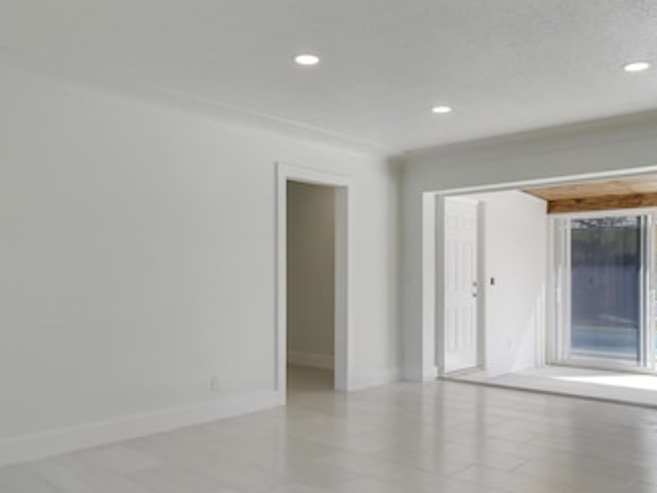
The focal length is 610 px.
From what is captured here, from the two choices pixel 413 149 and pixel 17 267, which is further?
pixel 413 149

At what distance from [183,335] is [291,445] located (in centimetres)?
130

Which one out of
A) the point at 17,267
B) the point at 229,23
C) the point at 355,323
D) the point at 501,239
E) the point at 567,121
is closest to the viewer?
the point at 229,23

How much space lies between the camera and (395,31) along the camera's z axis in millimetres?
3355

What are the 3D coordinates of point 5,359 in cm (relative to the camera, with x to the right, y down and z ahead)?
(-206, 73, 397)

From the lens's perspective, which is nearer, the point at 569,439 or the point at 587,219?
the point at 569,439

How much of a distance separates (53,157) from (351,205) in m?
3.01

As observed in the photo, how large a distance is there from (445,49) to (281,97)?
1.45m

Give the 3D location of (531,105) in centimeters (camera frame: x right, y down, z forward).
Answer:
(158, -108, 468)

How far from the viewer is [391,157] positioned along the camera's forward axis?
682cm

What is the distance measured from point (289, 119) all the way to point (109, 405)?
8.78ft

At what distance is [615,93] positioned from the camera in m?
4.33

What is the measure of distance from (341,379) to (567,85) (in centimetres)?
364

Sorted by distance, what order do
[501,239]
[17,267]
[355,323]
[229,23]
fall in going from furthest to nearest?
[501,239] > [355,323] > [17,267] > [229,23]

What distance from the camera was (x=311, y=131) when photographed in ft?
18.4

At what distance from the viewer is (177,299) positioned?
488cm

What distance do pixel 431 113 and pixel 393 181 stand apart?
2.04 meters

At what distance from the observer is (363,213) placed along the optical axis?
21.5 feet

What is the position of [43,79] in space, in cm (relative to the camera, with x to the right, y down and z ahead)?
(-186, -109, 420)

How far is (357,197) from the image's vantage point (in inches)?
256

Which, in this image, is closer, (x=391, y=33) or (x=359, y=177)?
(x=391, y=33)

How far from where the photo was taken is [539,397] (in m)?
5.77

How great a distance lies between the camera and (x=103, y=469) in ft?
12.4
